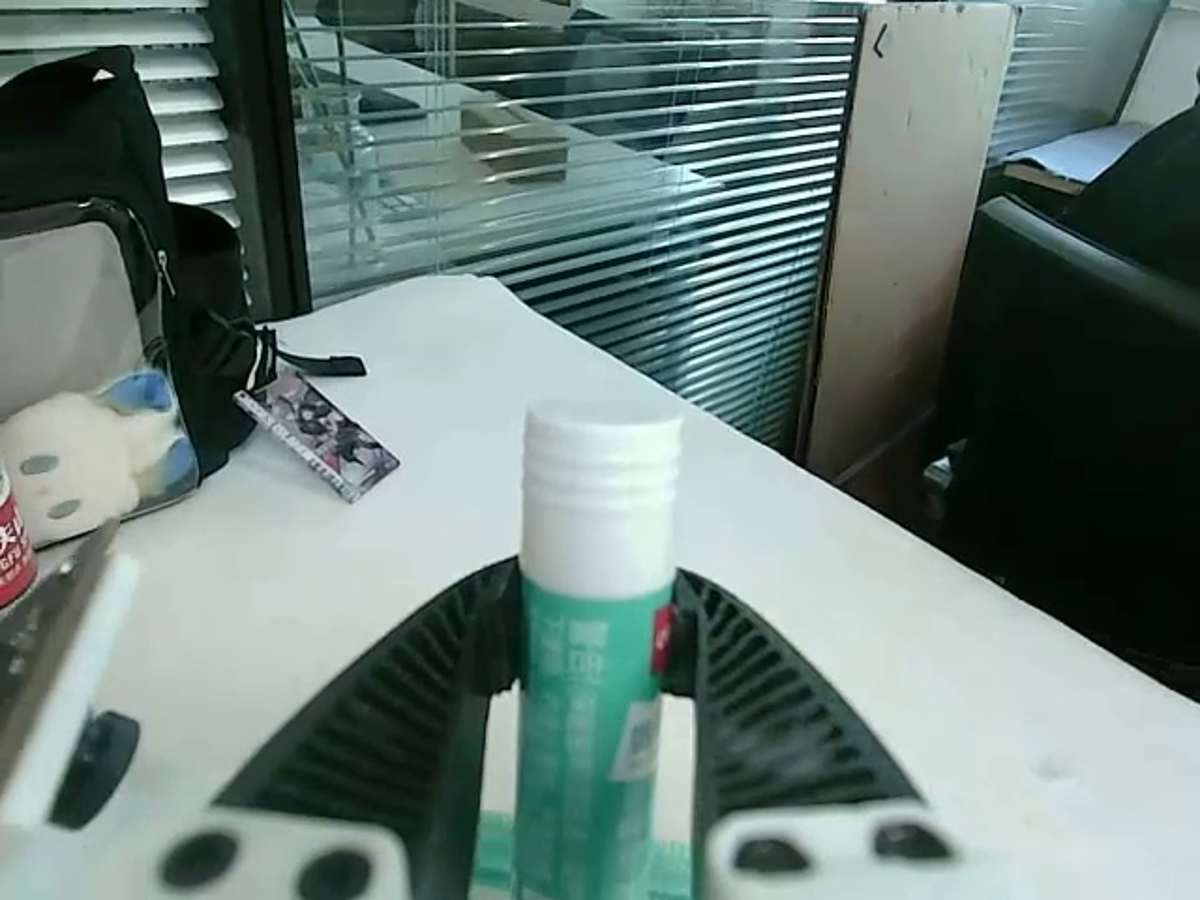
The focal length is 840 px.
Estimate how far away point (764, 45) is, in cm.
108.2
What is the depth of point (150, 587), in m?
0.43
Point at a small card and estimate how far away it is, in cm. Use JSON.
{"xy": [315, 432], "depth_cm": 51.1}
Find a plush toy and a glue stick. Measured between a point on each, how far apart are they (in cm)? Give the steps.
Plush toy: pixel (85, 460), depth ~ 43.5 cm
Glue stick: pixel (597, 621), depth ~ 12.3 cm
Gap across the image ~ 27.0 cm
Depth gap = 43.5 - 12.3 = 31.2 cm
Straight-line distance = sqrt(gap across the image**2 + depth gap**2) = sqrt(27.0**2 + 31.2**2) = 41.3 cm
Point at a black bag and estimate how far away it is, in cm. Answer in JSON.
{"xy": [113, 209], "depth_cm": 41.9}
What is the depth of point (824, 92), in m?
1.22
